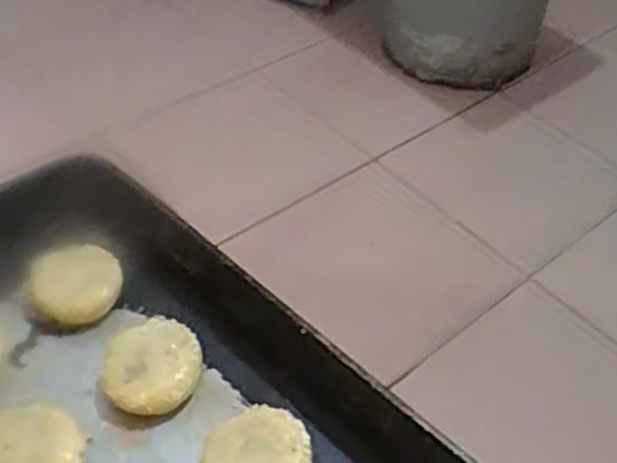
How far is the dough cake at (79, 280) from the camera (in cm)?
50.0
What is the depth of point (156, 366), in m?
0.448
